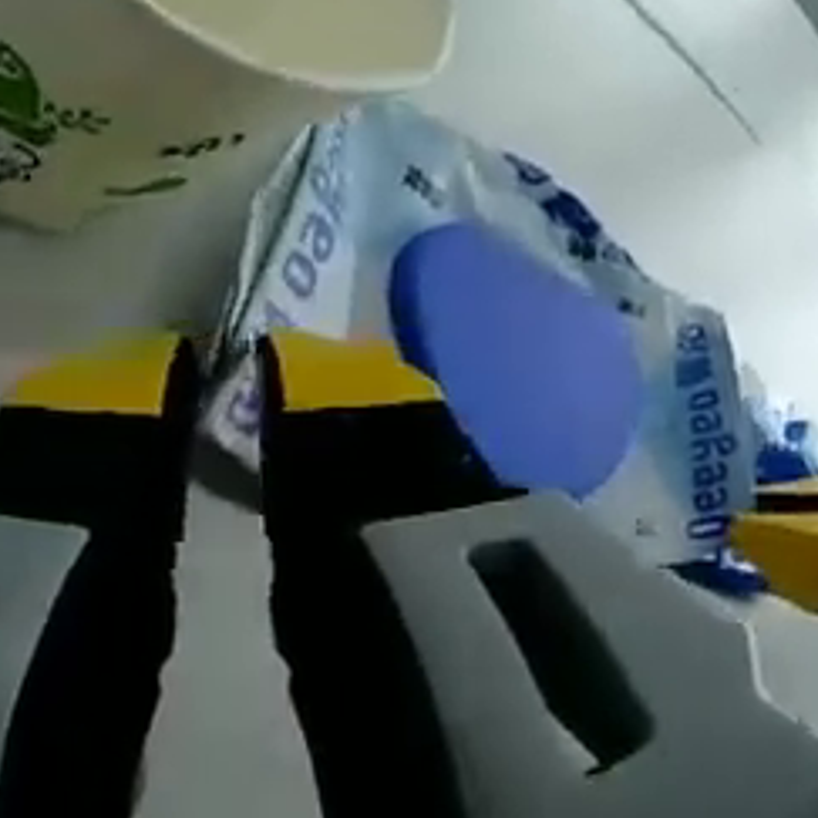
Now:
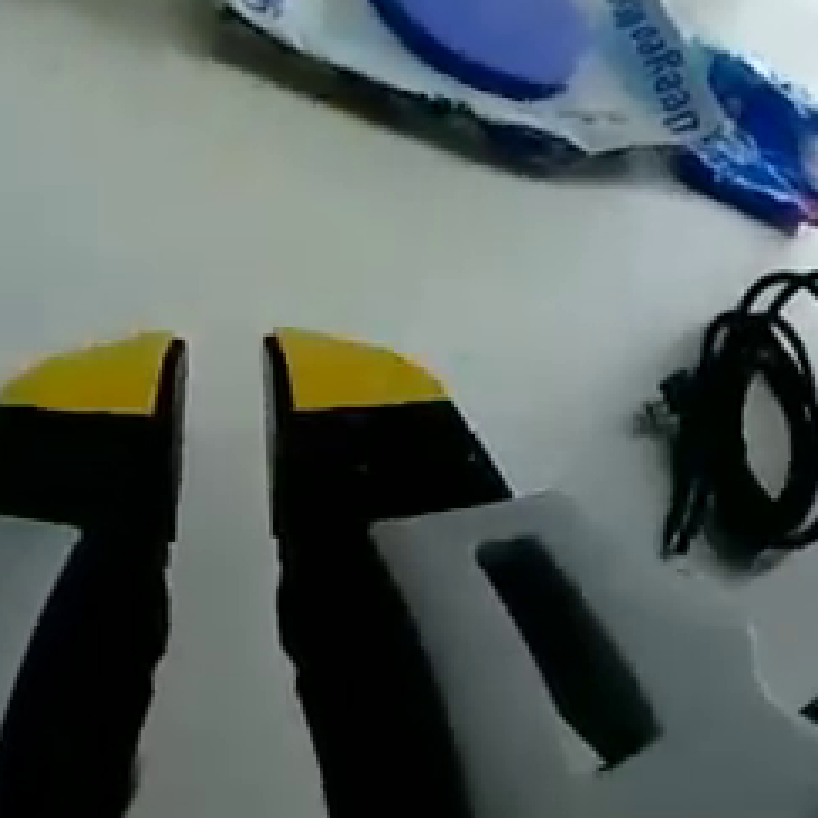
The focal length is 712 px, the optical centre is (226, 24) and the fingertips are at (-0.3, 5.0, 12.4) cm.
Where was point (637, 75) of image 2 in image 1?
[679, 461]
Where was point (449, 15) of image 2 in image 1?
[490, 391]
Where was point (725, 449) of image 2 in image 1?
out of view
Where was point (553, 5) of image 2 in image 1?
[621, 364]
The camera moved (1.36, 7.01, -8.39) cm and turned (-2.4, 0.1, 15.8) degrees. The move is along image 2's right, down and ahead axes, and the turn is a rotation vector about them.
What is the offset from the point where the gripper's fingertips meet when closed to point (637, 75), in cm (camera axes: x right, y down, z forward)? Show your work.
Same point in image 1: (679, 461)
Lens distortion: too large to triangulate
Depth ~ 25.7 cm
Right of the camera ~ 16.9 cm
Down from the camera ~ 2.1 cm
From the fingertips = (right, down, depth) - fingertips = (16.9, 2.1, 25.7) - (-0.3, 5.0, 12.4) = (17.2, -2.9, 13.3) cm
Would the fingertips close on that exact spot? no
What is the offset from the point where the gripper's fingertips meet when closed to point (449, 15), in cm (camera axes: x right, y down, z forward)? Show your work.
Same point in image 1: (490, 391)
Lens distortion: too large to triangulate
Depth ~ 23.9 cm
Right of the camera ~ 7.7 cm
Down from the camera ~ -0.3 cm
From the fingertips = (right, down, depth) - fingertips = (7.7, -0.3, 23.9) - (-0.3, 5.0, 12.4) = (8.0, -5.3, 11.5) cm
Would the fingertips close on that exact spot? no
